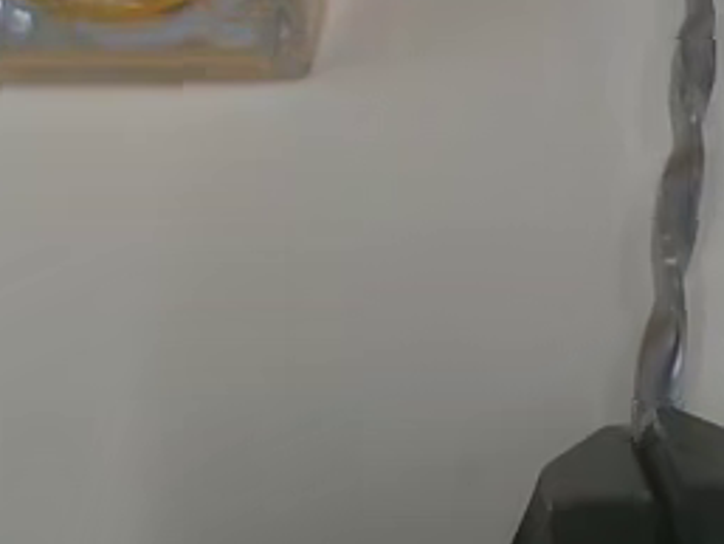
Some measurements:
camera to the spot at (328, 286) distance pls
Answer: 12.1 centimetres.
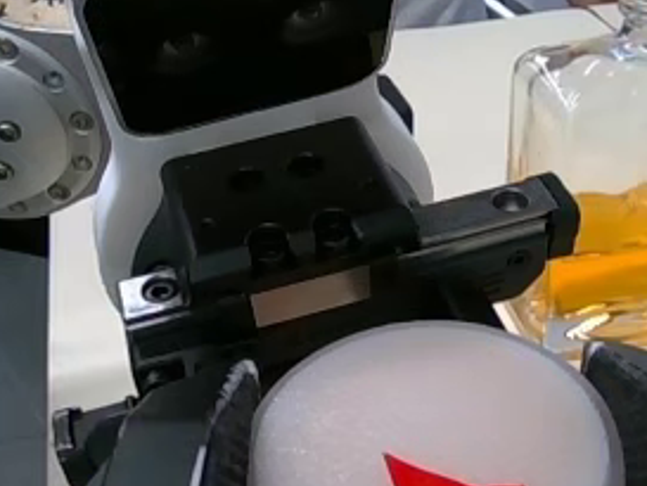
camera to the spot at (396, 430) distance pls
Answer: 8.9 centimetres.
